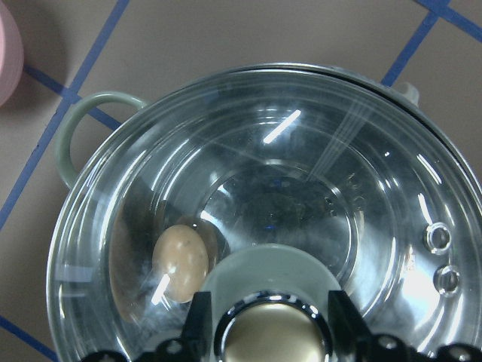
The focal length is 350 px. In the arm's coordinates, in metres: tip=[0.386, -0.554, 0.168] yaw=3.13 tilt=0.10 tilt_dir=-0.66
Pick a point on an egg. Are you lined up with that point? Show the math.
Egg: pixel (179, 254)
Going straight down, the gripper lands at: (269, 309)
Offset right in the picture ≈ -0.065 m
Offset up in the picture ≈ 0.003 m
Picture right, in the arm's axes = (cos(yaw), sin(yaw)) = (cos(3.13), sin(3.13)) = (-1.000, 0.012)
Picture up, in the arm's axes = (-sin(yaw), cos(yaw)) = (-0.012, -1.000)
Move = offset right * picture right + offset up * picture up = -0.065 * (-1.000, 0.012) + 0.003 * (-0.012, -1.000) = (0.065, -0.004) m
New position = tip + move = (0.386, -0.554) + (0.065, -0.004) = (0.451, -0.558) m
Length of the move = sqrt(0.065^2 + (-0.004)^2) = 0.065 m
Lined up (within 0.02 m)? 0.065 >= 0.02, so no
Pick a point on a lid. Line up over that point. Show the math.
Lid: pixel (309, 158)
Going straight down, the gripper lands at: (269, 309)
Offset right in the picture ≈ 0.031 m
Offset up in the picture ≈ 0.072 m
Picture right, in the arm's axes = (cos(yaw), sin(yaw)) = (cos(3.13), sin(3.13)) = (-1.000, 0.012)
Picture up, in the arm's axes = (-sin(yaw), cos(yaw)) = (-0.012, -1.000)
Move = offset right * picture right + offset up * picture up = 0.031 * (-1.000, 0.012) + 0.072 * (-0.012, -1.000) = (-0.032, -0.072) m
New position = tip + move = (0.386, -0.554) + (-0.032, -0.072) = (0.354, -0.626) m
Length of the move = sqrt((-0.032)^2 + (-0.072)^2) = 0.079 m
Lined up to begin with (within 0.02 m)? 0.079 >= 0.02, so no
